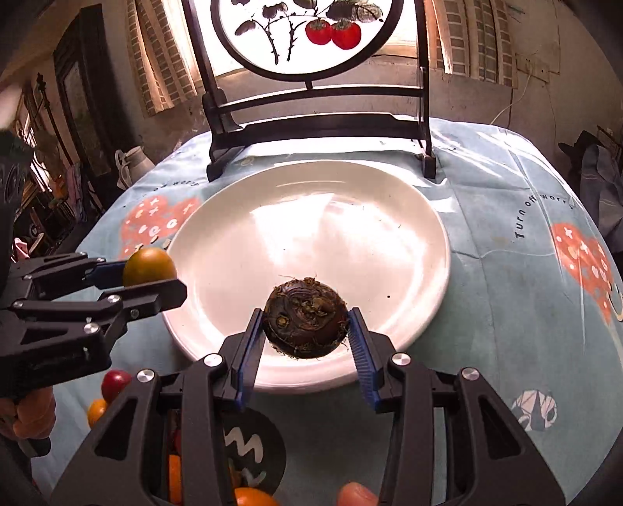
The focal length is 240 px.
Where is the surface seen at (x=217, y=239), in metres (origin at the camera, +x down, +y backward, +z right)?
(-0.016, -0.250, -0.100)

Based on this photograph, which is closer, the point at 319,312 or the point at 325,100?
the point at 319,312

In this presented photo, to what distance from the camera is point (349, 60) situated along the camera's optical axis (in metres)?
0.240

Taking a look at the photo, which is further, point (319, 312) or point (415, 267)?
point (415, 267)

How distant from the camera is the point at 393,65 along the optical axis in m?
0.651

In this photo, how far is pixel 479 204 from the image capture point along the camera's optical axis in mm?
220

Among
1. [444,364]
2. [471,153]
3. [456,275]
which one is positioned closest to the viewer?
[444,364]

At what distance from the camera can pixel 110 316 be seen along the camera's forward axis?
78 millimetres

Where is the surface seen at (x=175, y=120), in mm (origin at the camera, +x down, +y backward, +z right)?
(-722, -999, -723)

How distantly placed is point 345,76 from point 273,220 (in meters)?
0.826

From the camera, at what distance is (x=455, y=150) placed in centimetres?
31.8

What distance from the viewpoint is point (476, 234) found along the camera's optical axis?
0.637 ft

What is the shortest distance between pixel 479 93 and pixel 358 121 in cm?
77.4

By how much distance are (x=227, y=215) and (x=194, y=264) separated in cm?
7.5

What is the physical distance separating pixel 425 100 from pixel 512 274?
25.1 centimetres

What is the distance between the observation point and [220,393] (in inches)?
2.50

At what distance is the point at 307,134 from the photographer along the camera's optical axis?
35.5 centimetres
